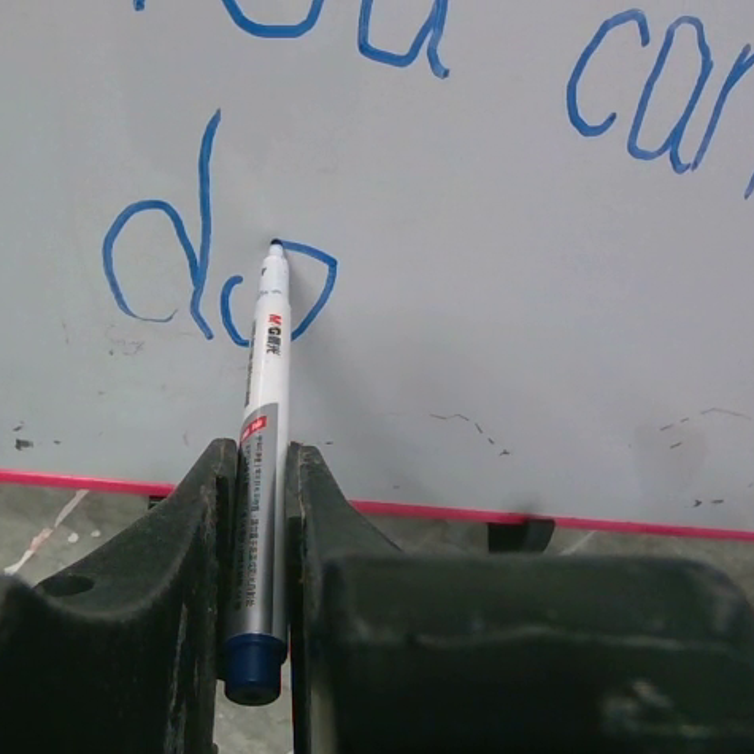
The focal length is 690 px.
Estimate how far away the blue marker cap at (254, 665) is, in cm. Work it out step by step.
Physical span ≈ 1.0 cm
Edges: (253, 705), (256, 634)
Span in pixels = sqrt((256 - 253)^2 + (705 - 634)^2) = 71 px
Distance from the camera = focal length * physical span / span in pixels = 690 * 1.0 / 71 = 9.7 cm
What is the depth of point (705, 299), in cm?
23.8
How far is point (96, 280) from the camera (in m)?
0.207
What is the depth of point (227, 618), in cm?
10.7
